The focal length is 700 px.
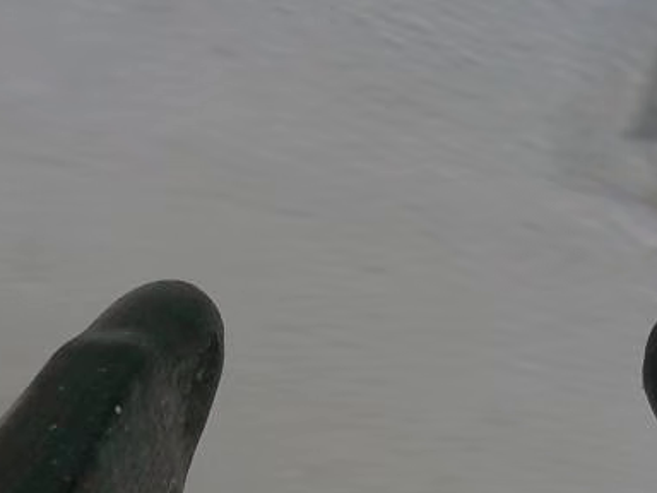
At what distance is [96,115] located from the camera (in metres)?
0.208

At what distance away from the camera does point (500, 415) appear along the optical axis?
22.6cm

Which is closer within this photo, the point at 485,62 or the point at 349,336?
the point at 485,62

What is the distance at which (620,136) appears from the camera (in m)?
0.179

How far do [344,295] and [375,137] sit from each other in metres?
0.052

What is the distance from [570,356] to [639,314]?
0.98 inches

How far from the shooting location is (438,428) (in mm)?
234

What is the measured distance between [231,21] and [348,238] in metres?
0.069

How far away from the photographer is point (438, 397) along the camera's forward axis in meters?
0.228

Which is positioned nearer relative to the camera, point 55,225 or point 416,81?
point 416,81

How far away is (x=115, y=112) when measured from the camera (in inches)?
8.11

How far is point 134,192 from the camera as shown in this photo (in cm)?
21.7

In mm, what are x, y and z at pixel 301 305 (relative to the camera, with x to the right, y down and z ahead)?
(-8, 19, 223)

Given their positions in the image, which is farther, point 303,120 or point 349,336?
point 349,336

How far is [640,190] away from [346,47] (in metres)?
0.089

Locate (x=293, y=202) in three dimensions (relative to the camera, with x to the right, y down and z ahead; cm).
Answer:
(-1.0, -1.3, 20.8)

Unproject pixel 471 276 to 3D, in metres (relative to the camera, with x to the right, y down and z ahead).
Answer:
(0.043, 0.009, 0.207)

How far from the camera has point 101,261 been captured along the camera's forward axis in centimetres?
23.0

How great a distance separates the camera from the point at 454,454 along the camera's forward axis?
23.7 centimetres
